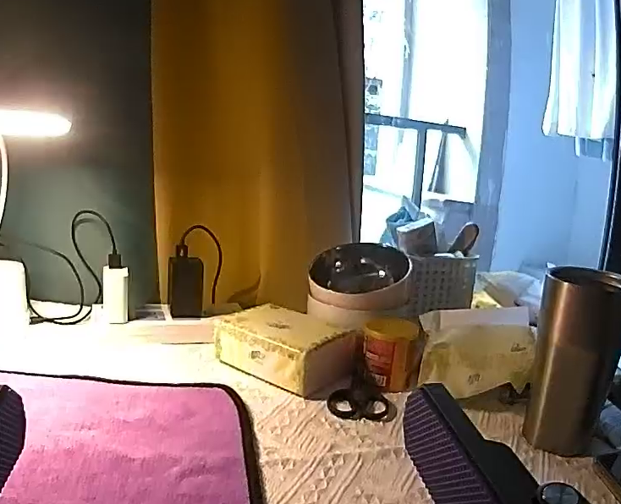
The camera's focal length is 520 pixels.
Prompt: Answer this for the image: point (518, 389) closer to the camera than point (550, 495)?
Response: no

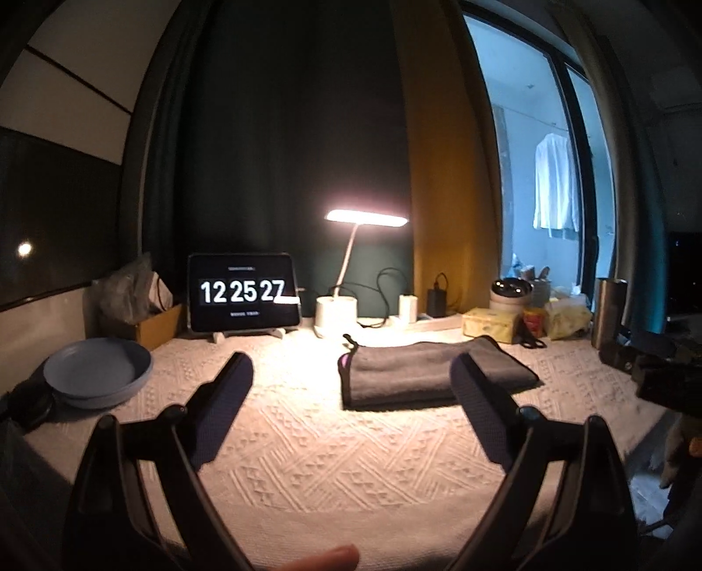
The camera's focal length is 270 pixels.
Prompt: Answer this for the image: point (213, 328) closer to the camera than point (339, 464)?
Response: no

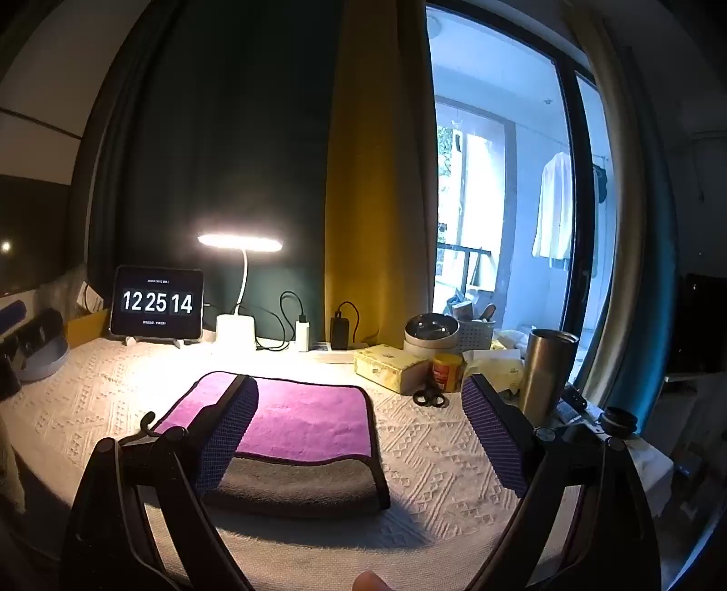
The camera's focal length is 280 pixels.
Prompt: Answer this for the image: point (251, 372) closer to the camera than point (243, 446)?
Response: no

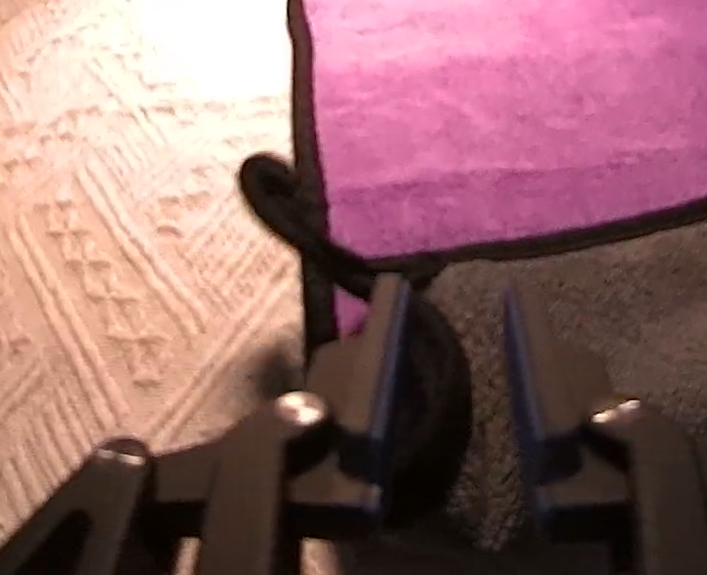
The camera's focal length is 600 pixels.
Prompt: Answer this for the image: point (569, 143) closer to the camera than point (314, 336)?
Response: no

